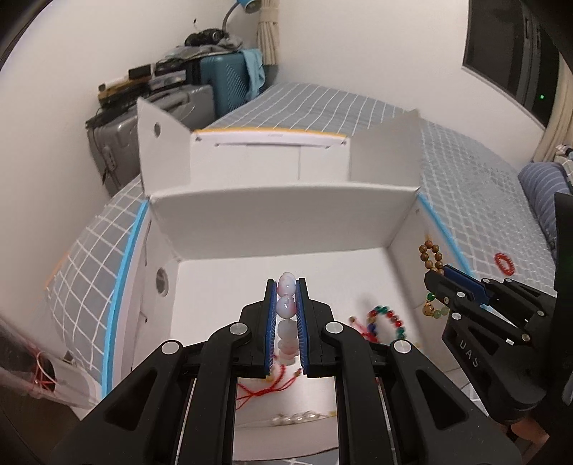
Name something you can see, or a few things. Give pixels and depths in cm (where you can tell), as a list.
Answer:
- multicoloured bead bracelet (385, 318)
- white box (287, 222): 26.0 cm

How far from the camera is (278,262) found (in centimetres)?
30.1

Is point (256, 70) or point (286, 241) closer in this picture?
point (286, 241)

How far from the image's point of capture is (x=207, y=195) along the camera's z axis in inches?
8.33

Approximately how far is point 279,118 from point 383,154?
0.518m

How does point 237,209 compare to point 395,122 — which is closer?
point 237,209

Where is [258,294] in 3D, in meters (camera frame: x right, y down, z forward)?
(-0.034, 0.075, 0.266)

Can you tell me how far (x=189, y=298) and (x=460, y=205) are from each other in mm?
670

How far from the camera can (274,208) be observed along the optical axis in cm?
24.0

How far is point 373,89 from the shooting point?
2.881ft

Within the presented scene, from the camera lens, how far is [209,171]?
408mm

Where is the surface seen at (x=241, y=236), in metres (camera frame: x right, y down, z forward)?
(-0.053, 0.002, 0.266)

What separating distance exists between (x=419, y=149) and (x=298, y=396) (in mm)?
335

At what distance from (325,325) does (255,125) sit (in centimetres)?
71.9

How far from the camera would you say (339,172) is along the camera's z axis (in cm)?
45.4

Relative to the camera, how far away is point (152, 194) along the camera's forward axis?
7.80 inches

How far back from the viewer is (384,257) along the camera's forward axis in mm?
320

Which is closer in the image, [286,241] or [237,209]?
[237,209]
